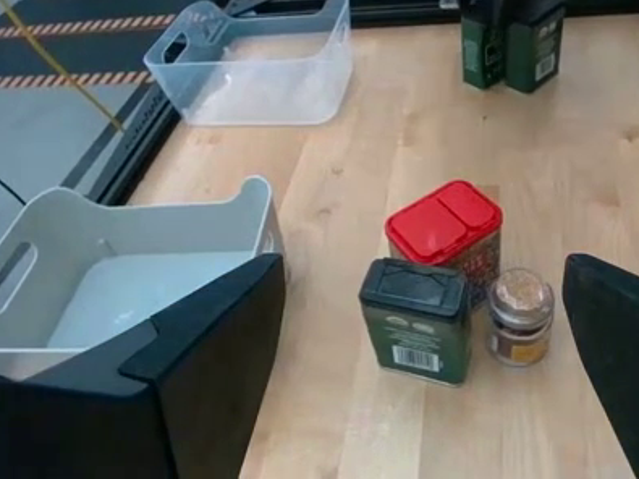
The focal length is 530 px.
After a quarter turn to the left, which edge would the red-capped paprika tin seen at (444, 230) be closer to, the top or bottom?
Top
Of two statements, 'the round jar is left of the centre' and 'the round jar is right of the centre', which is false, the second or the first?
The first
